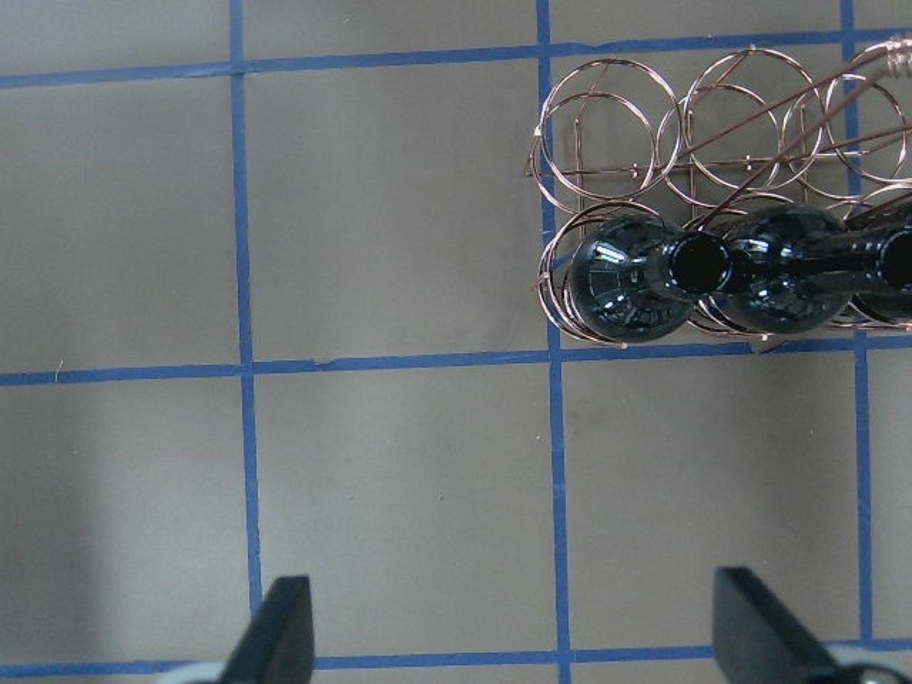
Input: The glossy black wine bottle at pixel (622,277) - up or down from the gripper's centerline in the wrist image?
Output: The answer is up.
Input: Robot, how far forward along the gripper's pointing direction is the glossy black wine bottle at pixel (622,277) from your fingertips?
Output: Looks like 18.4 cm.
Input: The glossy black wine bottle at pixel (622,277) left of the gripper?
Output: no
